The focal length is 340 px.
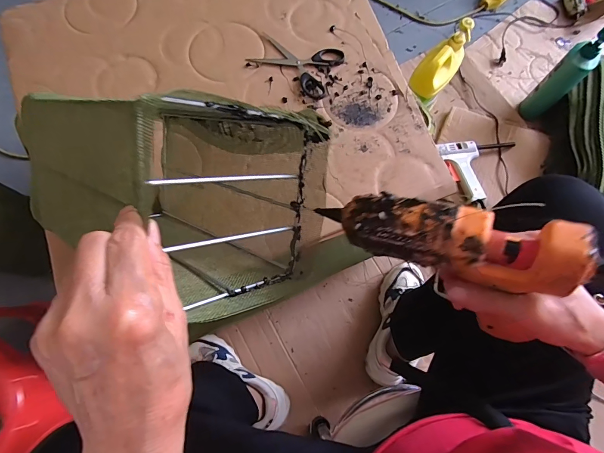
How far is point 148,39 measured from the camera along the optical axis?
55.0 cm

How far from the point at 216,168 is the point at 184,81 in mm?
159

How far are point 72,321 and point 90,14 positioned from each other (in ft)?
2.040

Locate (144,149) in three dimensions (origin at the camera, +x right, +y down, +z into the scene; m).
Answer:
(-0.204, -0.100, 0.443)

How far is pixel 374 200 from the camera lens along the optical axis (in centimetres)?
26.3

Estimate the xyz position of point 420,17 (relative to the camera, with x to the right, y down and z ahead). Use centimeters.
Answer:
(35.2, -62.0, 101.3)

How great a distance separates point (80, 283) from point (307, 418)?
0.660 metres

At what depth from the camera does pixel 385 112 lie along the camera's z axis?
52.5 centimetres

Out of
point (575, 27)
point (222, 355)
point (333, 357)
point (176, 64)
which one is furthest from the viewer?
point (575, 27)

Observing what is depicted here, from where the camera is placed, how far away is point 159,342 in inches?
6.40

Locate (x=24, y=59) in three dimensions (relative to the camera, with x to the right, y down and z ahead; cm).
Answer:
(-43.8, -26.3, 53.8)

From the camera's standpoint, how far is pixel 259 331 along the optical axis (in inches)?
29.52

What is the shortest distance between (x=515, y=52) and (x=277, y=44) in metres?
0.819

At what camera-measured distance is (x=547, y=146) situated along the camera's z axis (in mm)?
847

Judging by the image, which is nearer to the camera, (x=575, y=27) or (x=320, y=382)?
(x=320, y=382)

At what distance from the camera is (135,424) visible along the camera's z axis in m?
0.167

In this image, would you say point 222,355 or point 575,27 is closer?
point 222,355

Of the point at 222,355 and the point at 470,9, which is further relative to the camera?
the point at 470,9

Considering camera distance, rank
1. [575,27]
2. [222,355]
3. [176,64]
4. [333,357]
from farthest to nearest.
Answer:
[575,27]
[333,357]
[222,355]
[176,64]

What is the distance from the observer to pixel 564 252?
19.8 centimetres

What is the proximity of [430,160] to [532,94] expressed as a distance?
60.8cm

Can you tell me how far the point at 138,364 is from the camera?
0.156 meters

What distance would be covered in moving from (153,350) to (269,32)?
0.546 m
